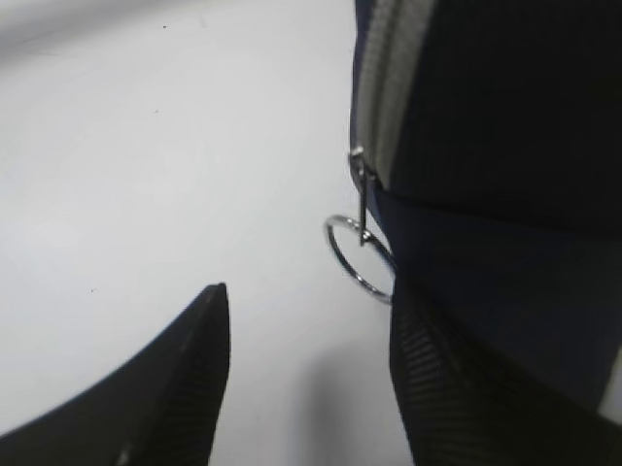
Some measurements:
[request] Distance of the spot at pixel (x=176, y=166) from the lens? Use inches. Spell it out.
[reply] Ten inches.
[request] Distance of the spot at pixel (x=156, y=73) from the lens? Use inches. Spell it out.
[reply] Twelve inches.
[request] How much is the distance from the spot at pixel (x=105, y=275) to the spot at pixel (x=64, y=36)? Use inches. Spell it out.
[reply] Nine inches.
